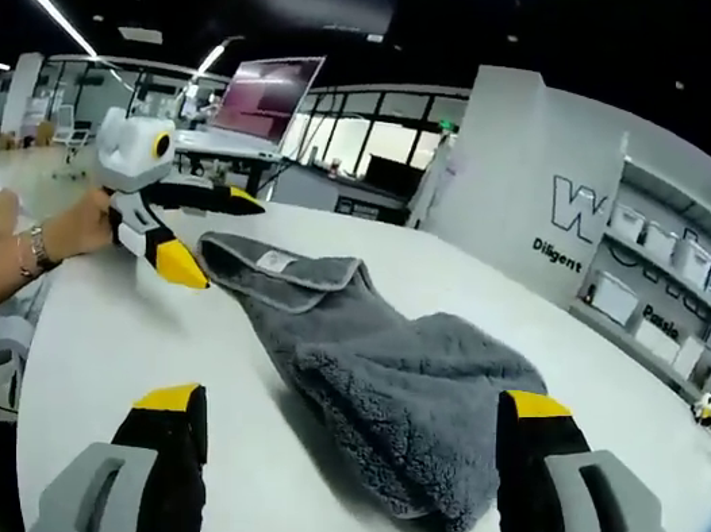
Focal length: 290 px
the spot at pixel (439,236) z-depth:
2.8 m.
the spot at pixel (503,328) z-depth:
0.4 m.
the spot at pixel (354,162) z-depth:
4.7 m.
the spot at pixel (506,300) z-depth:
0.6 m.
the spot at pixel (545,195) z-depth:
2.2 m.
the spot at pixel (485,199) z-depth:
2.5 m.
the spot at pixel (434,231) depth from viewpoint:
2.9 m.
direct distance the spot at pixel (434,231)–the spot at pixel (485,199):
0.6 m.
